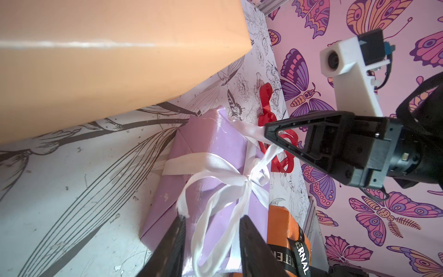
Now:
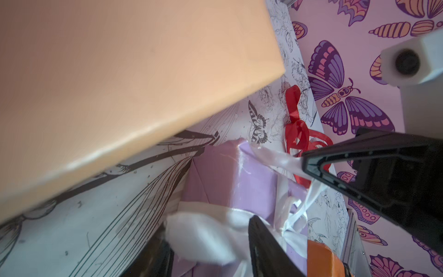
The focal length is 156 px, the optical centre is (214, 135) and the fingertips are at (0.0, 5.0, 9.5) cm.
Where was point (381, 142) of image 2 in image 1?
[316, 114]
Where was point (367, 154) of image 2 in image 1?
[307, 123]
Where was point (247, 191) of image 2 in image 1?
[223, 144]
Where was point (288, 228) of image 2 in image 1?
[254, 180]
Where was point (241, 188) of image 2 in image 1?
[218, 140]
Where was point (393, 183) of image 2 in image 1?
[323, 143]
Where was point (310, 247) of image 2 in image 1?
[273, 210]
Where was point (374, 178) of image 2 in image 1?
[313, 143]
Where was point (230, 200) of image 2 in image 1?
[210, 148]
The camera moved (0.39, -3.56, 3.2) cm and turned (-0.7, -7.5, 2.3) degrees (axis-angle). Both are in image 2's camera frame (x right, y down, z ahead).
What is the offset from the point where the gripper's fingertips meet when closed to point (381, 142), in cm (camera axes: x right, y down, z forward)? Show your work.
Same point in image 1: (316, 114)
Lens distortion: small
With the camera's turn undone = (316, 114) rotated by (0.7, 7.5, -2.3) degrees = (347, 105)
Shift in y = 105 - 142 = -37 px
Pixels from centre = 105 - 135 = -30 px
Depth = (focal length * move down - pixels from centre * move ahead) / shift = (156 * (-3.56) - (-30) * 3.2) / (-37) = (-555.36 - (-96)) / (-37) = -459.36 / (-37) = 12.4 cm
Right of the camera = (x - centre x) * depth / focal length = (381 - 214) * 12.4 / 156 = 13.3 cm
Down from the camera = (y - centre y) * depth / focal length = (142 - 135) * 12.4 / 156 = 0.6 cm
From the fingertips = (right, down, depth) - fingertips = (13.3, 0.6, 12.4) - (0.0, 5.0, 9.5) = (13.3, -4.4, 2.9) cm
Is that point where the fingertips would close? no
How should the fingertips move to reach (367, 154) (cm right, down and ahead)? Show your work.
Same point in image 1: (307, 123)
Lens distortion: small
With the camera's turn undone = (307, 123) rotated by (0.7, 7.5, -2.3) degrees = (337, 115)
Shift in y = 115 - 154 = -39 px
Pixels from centre = 115 - 135 = -20 px
Depth = (focal length * move down - pixels from centre * move ahead) / shift = (156 * (-3.56) - (-20) * 3.2) / (-39) = (-555.36 - (-64)) / (-39) = -491.36 / (-39) = 12.6 cm
Right of the camera: about 12.5 cm
Down from the camera: about 1.4 cm
From the fingertips = (right, down, depth) - fingertips = (12.5, 1.4, 12.6) - (0.0, 5.0, 9.5) = (12.5, -3.6, 3.1) cm
Is that point where the fingertips would close? no
